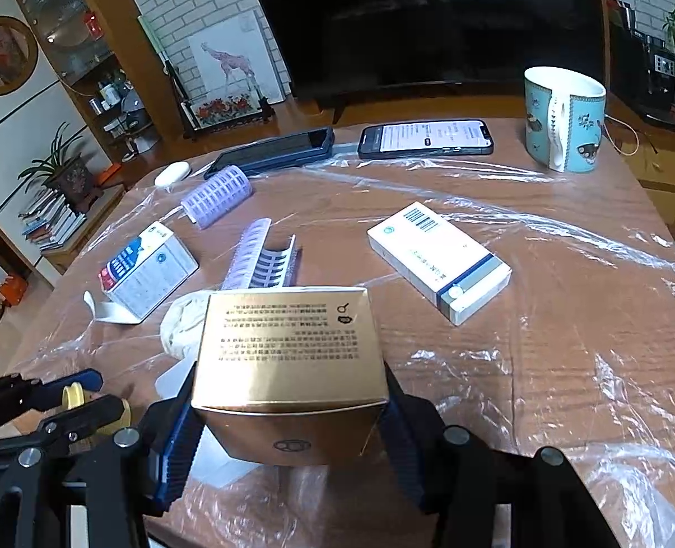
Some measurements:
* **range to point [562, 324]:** 0.179 m
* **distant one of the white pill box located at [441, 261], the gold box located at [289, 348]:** The white pill box
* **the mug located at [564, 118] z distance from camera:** 0.227 m
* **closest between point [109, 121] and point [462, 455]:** Point [462, 455]
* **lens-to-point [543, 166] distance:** 0.281 m
